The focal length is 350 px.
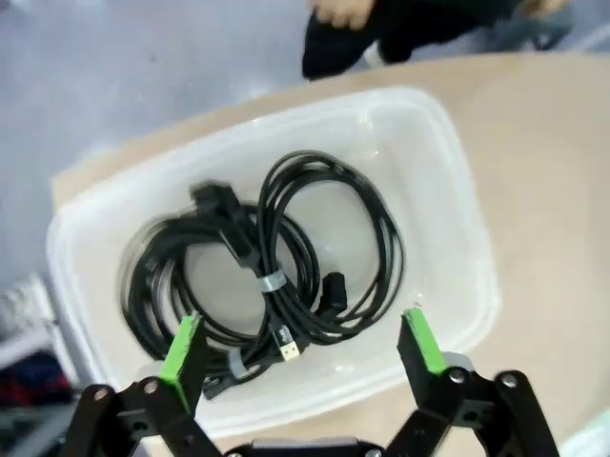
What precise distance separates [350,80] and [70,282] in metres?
0.335

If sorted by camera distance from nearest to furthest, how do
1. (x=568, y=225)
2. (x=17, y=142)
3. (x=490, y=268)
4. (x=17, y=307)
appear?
(x=490, y=268)
(x=568, y=225)
(x=17, y=307)
(x=17, y=142)

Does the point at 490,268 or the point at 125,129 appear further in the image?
the point at 125,129

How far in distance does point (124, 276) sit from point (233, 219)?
14.3cm

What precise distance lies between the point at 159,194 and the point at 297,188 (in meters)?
0.117

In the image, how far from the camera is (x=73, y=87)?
1228mm

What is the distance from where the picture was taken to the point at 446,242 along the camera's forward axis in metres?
0.275

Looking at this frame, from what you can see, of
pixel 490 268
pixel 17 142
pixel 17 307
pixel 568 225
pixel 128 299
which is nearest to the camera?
pixel 490 268

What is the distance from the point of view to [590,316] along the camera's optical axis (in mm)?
368

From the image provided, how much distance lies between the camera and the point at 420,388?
107mm

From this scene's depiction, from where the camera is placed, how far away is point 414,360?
117mm

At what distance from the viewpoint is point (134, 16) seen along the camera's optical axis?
122.3 centimetres

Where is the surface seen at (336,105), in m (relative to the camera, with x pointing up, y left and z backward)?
(0.093, -0.023, -0.236)

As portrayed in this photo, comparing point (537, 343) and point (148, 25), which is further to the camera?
point (148, 25)

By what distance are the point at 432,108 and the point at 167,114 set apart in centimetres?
125.4

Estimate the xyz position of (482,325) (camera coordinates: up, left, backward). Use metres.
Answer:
(-0.071, -0.140, -0.242)

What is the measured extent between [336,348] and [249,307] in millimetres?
104

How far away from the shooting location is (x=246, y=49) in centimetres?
124.1

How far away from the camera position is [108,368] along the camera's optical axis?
0.808ft

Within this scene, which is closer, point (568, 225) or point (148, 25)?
point (568, 225)

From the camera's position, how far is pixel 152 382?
95 millimetres

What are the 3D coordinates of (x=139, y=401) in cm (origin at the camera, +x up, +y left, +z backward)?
(-5.1, 5.1, -8.9)

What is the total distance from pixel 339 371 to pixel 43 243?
149.9 centimetres
